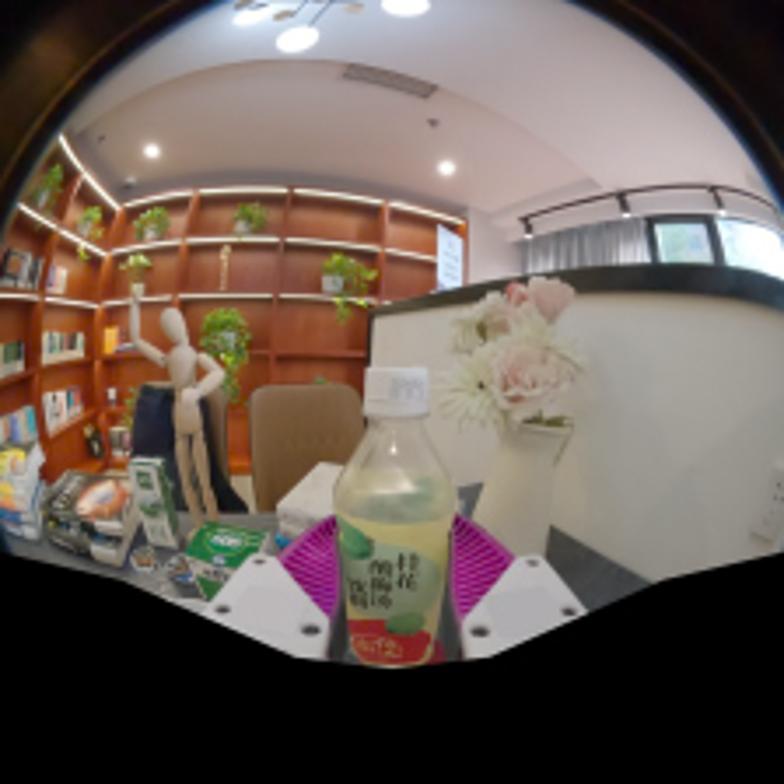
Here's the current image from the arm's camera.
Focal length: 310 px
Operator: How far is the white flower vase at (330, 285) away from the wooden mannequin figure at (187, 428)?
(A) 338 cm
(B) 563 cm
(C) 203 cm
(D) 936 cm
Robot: C
